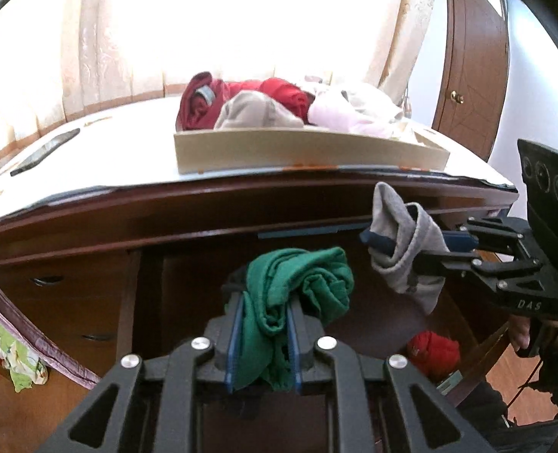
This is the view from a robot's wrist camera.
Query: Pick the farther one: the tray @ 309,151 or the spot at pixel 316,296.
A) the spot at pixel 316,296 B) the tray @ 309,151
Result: B
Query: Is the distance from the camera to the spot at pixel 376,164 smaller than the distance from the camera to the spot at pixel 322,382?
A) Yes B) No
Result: B
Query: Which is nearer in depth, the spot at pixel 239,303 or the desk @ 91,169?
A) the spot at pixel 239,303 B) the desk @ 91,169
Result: A
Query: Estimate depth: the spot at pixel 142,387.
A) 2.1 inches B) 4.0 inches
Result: A
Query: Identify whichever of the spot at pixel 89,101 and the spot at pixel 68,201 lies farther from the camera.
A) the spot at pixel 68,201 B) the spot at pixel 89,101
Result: B
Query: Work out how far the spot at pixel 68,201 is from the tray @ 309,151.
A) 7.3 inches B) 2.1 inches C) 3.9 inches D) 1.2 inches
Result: A
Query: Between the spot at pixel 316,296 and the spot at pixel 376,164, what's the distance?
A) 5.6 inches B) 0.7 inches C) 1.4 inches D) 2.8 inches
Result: A
